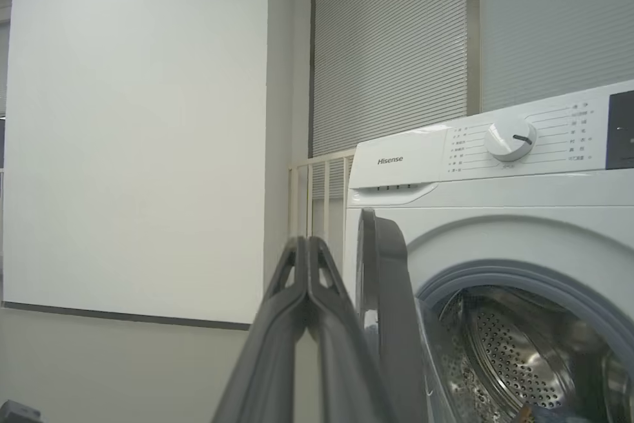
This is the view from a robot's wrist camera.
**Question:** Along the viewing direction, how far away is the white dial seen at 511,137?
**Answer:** Roughly 14.1 in from the viewpoint.

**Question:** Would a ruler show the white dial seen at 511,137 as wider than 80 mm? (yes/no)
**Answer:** no

